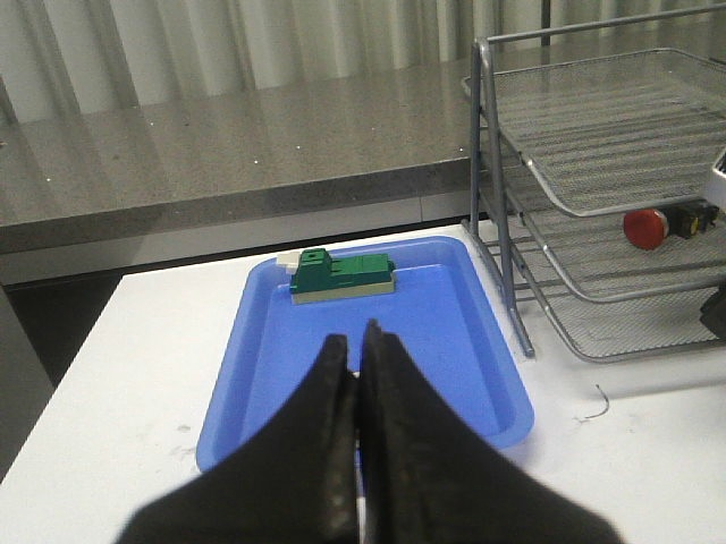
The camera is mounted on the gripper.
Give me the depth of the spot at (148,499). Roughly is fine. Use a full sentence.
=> From the lens, the spot at (148,499) is about 43 cm away.
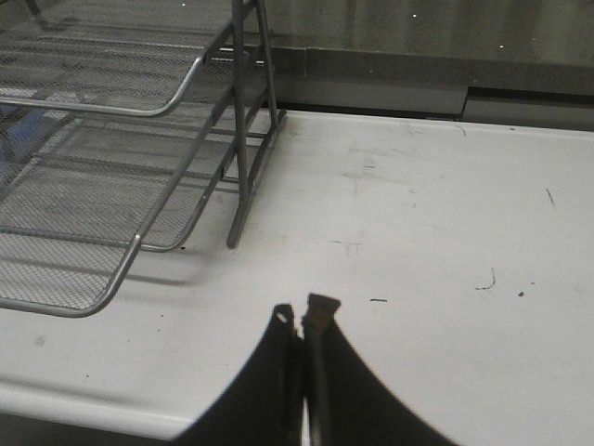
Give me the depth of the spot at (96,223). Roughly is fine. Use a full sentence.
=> From the lens, the spot at (96,223) is about 48 cm away.
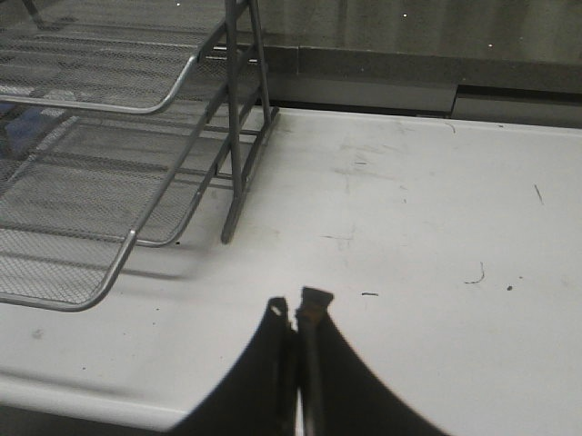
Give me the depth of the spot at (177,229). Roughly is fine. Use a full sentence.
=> From the lens, the spot at (177,229) is about 40 cm away.
